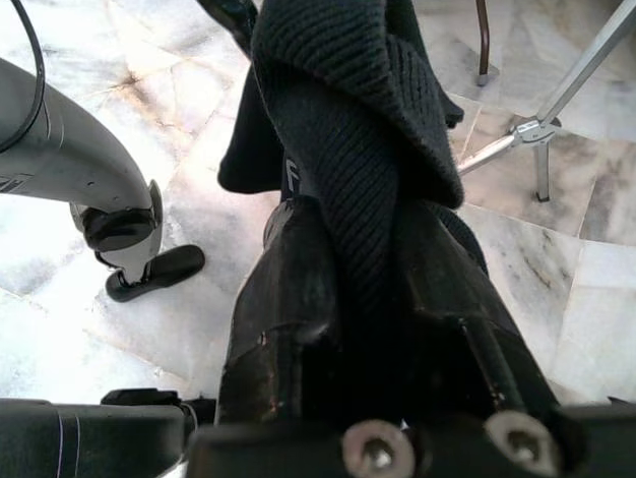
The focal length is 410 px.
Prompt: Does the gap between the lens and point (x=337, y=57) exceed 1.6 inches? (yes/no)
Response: Yes

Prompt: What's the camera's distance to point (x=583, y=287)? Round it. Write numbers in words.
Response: Thirty-eight inches

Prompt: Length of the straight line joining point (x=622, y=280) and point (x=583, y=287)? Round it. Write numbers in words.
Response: Four inches

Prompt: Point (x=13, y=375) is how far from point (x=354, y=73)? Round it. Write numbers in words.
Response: Thirty-six inches

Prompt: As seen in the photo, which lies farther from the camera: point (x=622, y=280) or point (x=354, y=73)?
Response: Point (x=622, y=280)

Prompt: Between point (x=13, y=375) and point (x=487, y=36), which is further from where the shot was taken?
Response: Point (x=487, y=36)

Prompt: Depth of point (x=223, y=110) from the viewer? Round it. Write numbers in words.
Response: Thirty-nine inches

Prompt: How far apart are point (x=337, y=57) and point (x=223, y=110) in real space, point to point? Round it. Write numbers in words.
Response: Thirty-nine inches

